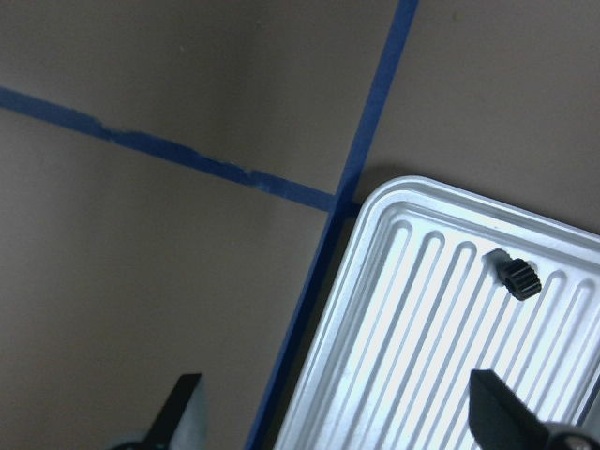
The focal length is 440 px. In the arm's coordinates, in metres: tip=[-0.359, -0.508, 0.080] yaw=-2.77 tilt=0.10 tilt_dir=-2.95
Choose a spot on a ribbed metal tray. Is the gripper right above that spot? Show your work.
Ribbed metal tray: pixel (419, 313)
Where the gripper would land: (307, 305)
Gap right in the picture ≈ 0.066 m
Gap up in the picture ≈ -0.007 m
Picture right, in the arm's axes = (cos(yaw), sin(yaw)) = (cos(-2.77), sin(-2.77)) = (-0.932, -0.363)
Picture up, in the arm's axes = (-sin(yaw), cos(yaw)) = (0.363, -0.932)
Move = gap right × picture right + gap up × picture up = 0.066 × (-0.932, -0.363) + (-0.007) × (0.363, -0.932) = (-0.064, -0.017) m
Target = tip + move = (-0.359, -0.508) + (-0.064, -0.017) = (-0.423, -0.525) m
Distance to move = √((-0.064)² + (-0.017)²) = 0.066 m
Lined up (within 0.02 m)? 0.066 ≥ 0.02, so no
